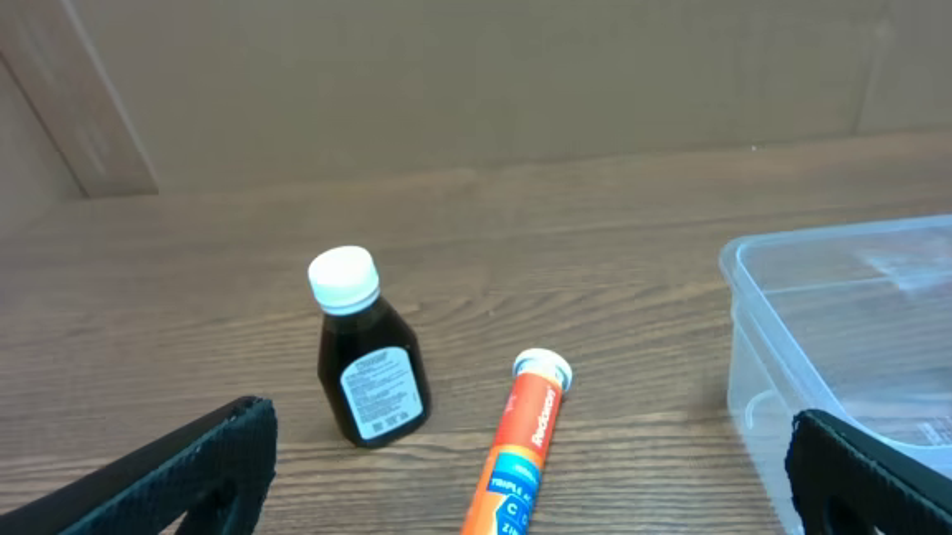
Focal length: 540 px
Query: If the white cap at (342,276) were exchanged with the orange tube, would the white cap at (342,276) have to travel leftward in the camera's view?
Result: no
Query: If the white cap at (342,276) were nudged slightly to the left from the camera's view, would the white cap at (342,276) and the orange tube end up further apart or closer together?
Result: further apart
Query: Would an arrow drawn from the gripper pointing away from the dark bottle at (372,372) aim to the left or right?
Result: right
